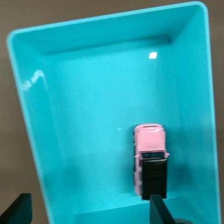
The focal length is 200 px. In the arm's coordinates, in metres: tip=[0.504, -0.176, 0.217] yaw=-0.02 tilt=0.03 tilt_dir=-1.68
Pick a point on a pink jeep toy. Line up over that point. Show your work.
Pink jeep toy: at (149, 156)
Going straight down, the gripper lands at: (98, 148)
Gap right in the picture ≈ 0.067 m
Gap up in the picture ≈ 0.006 m (as if seen from straight overhead; perspective puts the point's pixel below the landing spot)
Picture right, in the arm's axes = (cos(yaw), sin(yaw)) = (cos(-0.02), sin(-0.02)) = (1.000, -0.020)
Picture up, in the arm's axes = (-sin(yaw), cos(yaw)) = (0.020, 1.000)
Move = gap right · picture right + gap up · picture up = 0.067 · (1.000, -0.020) + 0.006 · (0.020, 1.000) = (0.067, 0.005) m
Target = tip + move = (0.504, -0.176) + (0.067, 0.005) = (0.571, -0.171) m
Distance to move = √(0.067² + 0.005²) = 0.067 m
Lined up before moving (within 0.02 m)? 0.067 ≥ 0.02, so no
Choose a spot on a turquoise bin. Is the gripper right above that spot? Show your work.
Turquoise bin: at (94, 104)
Going straight down, the gripper lands at: (98, 148)
Gap right in the picture ≈ -0.005 m
Gap up in the picture ≈ 0.070 m
Picture right, in the arm's axes = (cos(yaw), sin(yaw)) = (cos(-0.02), sin(-0.02)) = (1.000, -0.020)
Picture up, in the arm's axes = (-sin(yaw), cos(yaw)) = (0.020, 1.000)
Move = gap right · picture right + gap up · picture up = -0.005 · (1.000, -0.020) + 0.070 · (0.020, 1.000) = (-0.004, 0.070) m
Target = tip + move = (0.504, -0.176) + (-0.004, 0.070) = (0.500, -0.106) m
Distance to move = √((-0.004)² + 0.070²) = 0.070 m
Lined up (within 0.02 m)? 0.070 ≥ 0.02, so no
